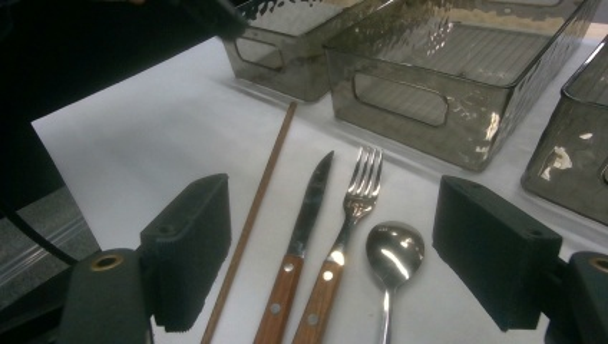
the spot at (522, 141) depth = 26 centimetres
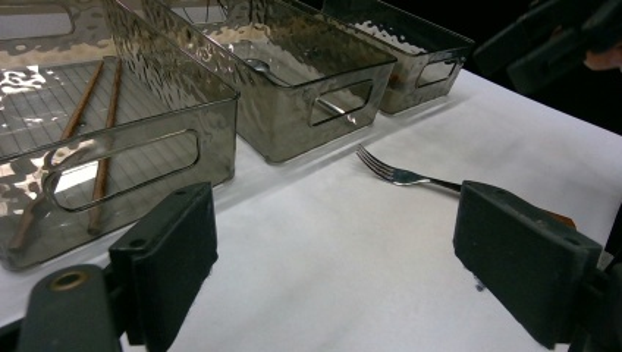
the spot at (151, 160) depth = 26 centimetres
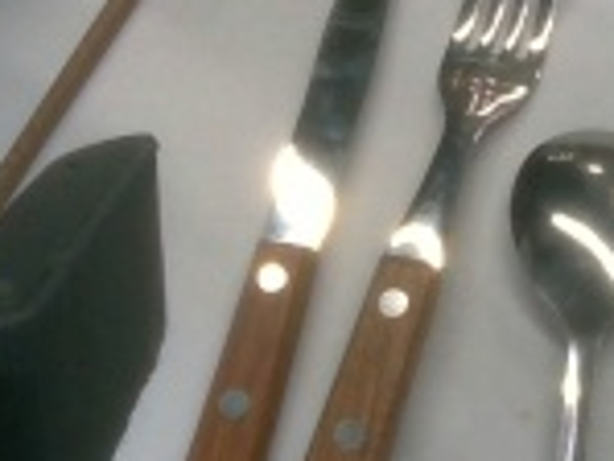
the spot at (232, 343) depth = 19 centimetres
